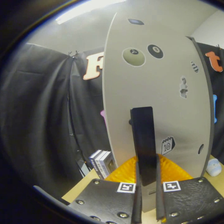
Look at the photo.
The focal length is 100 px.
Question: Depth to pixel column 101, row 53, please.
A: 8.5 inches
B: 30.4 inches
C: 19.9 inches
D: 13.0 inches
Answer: B

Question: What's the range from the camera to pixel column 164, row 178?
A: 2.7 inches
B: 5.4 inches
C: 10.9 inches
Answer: A

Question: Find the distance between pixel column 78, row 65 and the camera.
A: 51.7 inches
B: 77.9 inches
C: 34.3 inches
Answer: C

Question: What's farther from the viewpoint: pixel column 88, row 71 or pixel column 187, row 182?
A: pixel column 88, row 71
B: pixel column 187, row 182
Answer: A

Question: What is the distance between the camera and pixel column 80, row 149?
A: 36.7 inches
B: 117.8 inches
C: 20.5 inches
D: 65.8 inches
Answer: A

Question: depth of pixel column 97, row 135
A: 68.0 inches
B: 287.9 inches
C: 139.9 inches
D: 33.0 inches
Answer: D

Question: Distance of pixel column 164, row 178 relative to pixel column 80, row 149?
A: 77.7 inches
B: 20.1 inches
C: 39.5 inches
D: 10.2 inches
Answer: C

